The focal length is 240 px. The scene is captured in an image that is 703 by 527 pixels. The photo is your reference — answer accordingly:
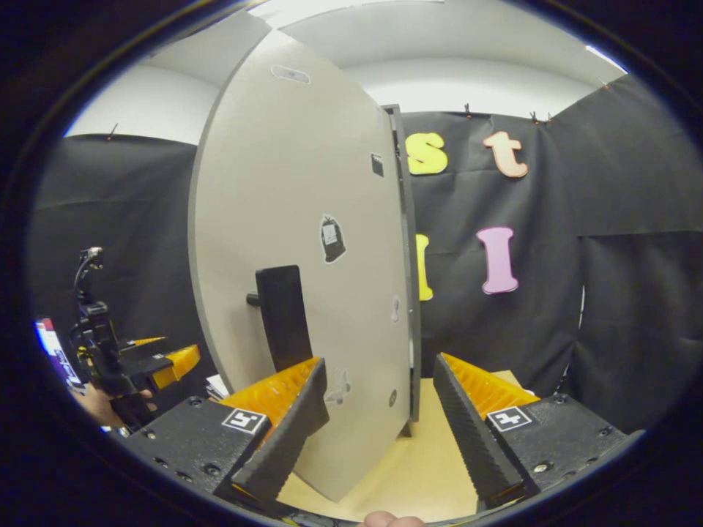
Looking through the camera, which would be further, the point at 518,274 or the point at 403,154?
the point at 518,274

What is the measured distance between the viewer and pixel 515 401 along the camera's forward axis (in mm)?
71

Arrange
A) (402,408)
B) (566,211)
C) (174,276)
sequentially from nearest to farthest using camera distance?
1. (402,408)
2. (566,211)
3. (174,276)

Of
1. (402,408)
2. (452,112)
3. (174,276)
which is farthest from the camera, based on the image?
(174,276)

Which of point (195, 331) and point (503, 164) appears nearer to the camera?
point (503, 164)

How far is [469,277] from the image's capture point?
719mm

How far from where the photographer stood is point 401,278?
0.359m

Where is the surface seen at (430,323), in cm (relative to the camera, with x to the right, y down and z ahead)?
(26.8, 23.4, 74.6)

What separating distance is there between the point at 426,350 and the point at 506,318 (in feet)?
1.031

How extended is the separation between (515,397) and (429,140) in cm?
98.7

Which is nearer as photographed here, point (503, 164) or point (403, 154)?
point (403, 154)

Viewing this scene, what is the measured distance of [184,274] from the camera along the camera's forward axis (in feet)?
3.230

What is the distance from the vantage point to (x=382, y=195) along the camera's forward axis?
1.032ft

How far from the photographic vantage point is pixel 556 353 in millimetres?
592

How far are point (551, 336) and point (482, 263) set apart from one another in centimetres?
44.3

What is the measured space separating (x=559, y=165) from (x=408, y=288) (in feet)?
3.073

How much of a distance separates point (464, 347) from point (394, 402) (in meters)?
0.503

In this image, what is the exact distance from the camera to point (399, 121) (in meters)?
0.362

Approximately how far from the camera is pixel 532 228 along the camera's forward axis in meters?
0.652

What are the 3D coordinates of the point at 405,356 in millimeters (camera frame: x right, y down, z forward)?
(89, 180, 367)

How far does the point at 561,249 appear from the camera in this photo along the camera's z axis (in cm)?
61.0

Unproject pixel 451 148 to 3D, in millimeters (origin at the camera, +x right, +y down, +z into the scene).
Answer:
(380, -518, 766)

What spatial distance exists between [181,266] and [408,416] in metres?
1.197
